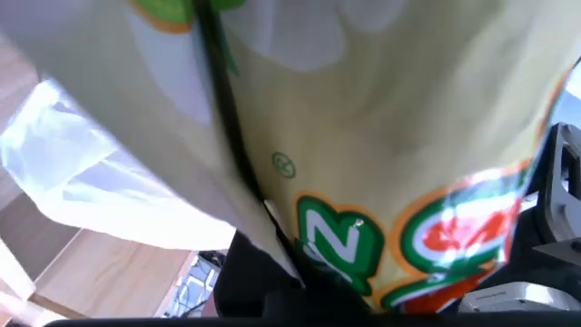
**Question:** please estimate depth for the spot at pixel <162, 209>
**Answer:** 37.4 centimetres.

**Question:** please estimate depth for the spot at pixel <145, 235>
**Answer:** 36.6 centimetres.

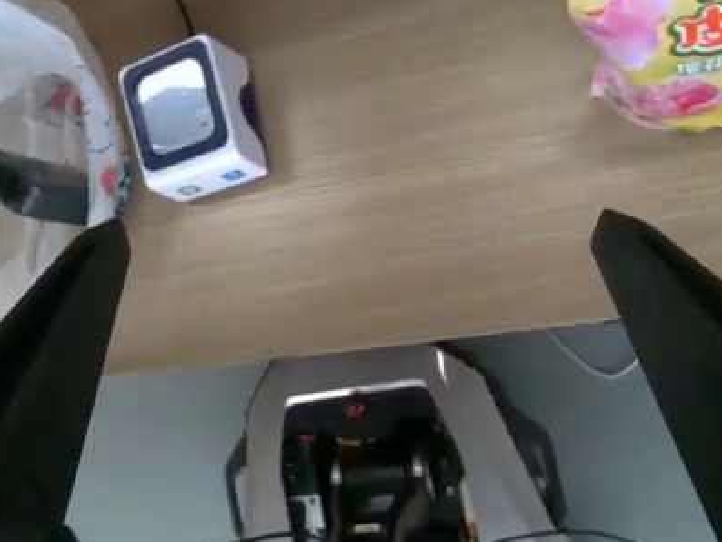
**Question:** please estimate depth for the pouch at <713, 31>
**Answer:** 29.8 centimetres.

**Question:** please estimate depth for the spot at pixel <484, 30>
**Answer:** 46.0 centimetres.

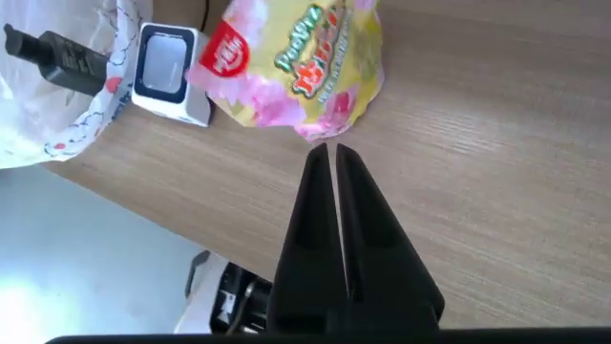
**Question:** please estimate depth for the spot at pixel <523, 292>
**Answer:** 30.8 centimetres.

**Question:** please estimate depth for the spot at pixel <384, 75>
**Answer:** 35.9 centimetres.

